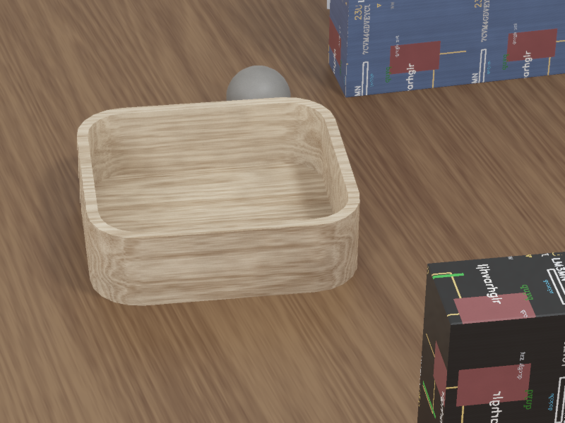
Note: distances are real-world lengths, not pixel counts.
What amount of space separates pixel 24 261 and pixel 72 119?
0.194m

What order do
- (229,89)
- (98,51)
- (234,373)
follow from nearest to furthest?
(234,373), (229,89), (98,51)

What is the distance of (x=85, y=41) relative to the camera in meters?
1.752

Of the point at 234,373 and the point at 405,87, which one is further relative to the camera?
the point at 405,87

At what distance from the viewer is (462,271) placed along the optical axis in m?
1.200

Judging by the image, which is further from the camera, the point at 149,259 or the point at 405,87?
the point at 405,87

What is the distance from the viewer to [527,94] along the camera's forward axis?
1.690 metres

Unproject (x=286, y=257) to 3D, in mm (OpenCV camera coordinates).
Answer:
(3, 32, 1442)

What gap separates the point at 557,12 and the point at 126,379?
0.521 meters

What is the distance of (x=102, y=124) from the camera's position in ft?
5.069

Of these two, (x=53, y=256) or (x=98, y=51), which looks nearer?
(x=53, y=256)

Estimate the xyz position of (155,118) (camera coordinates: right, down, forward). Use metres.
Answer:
(-0.095, -0.070, 1.554)

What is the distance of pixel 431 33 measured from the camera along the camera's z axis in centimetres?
166.5

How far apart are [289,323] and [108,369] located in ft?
0.431

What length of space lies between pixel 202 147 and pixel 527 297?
453mm

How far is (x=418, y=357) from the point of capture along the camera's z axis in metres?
1.402

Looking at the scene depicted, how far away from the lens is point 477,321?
116.1cm

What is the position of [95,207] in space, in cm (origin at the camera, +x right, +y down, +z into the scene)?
(-13.0, -0.3, 144.4)

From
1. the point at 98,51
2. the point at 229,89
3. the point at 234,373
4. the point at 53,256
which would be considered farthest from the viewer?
the point at 98,51

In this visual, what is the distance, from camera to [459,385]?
1.185m

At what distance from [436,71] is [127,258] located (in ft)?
1.241

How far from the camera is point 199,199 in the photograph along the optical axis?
5.091ft

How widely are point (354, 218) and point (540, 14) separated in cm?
32.4
